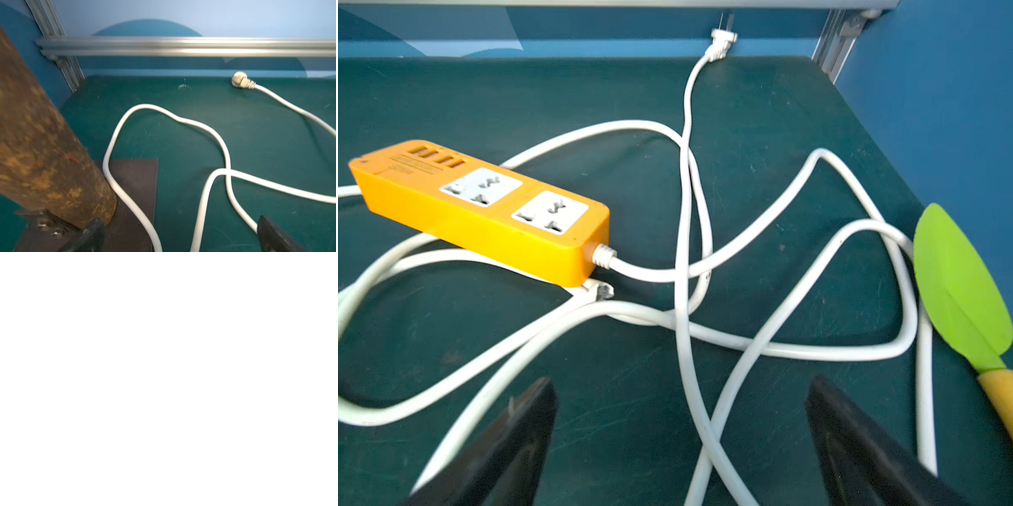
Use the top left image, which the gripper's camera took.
Sideways move to line up with the dark base plate near (134,184), please. Give it in cm.
left: 5.8 centimeters
Sideways move to line up with the round white plug near (238,79), please. Give it in cm.
right: 12.9 centimeters
For the round white plug near (238,79), give the up-or-down offset from the gripper's boresight in the wrist image. Give it in cm.
up: 3.1 centimeters
remaining fingertip advance to the round white plug near (238,79)? Give it in cm.
~28.3 centimeters
From the fingertips, how far forward (along the gripper axis) is the dark base plate near (134,184)? Give it in cm.
~8.3 centimeters
